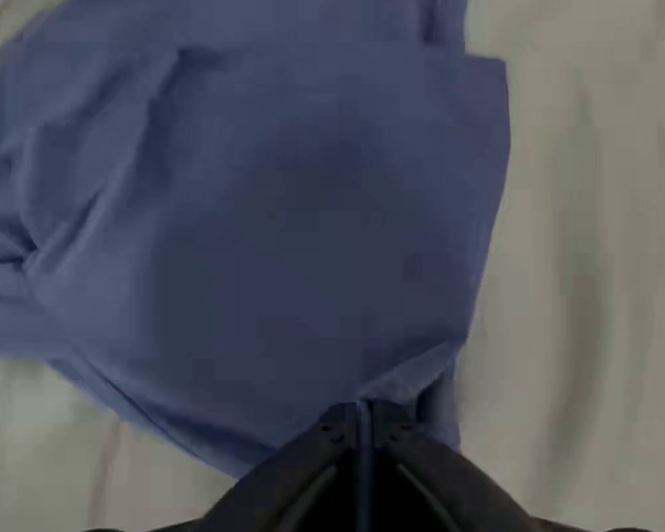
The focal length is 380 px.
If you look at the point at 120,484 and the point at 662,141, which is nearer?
the point at 662,141

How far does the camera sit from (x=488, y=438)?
0.103 metres

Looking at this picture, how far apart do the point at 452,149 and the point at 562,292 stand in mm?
68

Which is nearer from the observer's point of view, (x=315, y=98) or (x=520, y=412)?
(x=520, y=412)

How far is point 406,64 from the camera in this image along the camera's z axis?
15.1 centimetres

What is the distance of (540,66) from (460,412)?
146 millimetres

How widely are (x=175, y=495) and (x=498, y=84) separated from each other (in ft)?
0.713

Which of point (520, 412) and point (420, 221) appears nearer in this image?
point (520, 412)

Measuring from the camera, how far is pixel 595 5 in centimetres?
13.6

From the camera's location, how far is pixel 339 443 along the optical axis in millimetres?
86

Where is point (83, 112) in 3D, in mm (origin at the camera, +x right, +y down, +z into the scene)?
(-153, -91, 184)

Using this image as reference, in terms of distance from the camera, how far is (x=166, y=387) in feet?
0.452

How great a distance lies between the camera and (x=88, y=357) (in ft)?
0.483

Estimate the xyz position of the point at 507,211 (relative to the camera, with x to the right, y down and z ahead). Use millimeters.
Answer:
(62, -19, 122)

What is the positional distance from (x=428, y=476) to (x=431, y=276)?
0.239 ft

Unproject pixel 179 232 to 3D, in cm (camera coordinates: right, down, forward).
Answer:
(-6.6, -1.4, 15.4)

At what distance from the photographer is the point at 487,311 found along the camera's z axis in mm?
114

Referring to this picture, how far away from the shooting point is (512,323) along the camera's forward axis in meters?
0.111

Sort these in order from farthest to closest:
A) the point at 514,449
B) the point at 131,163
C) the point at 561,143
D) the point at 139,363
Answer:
1. the point at 131,163
2. the point at 139,363
3. the point at 561,143
4. the point at 514,449

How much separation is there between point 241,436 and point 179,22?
0.222m

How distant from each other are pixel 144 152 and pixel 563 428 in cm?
21.1

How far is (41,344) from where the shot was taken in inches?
6.06

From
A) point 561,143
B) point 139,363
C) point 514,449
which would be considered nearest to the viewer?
point 514,449
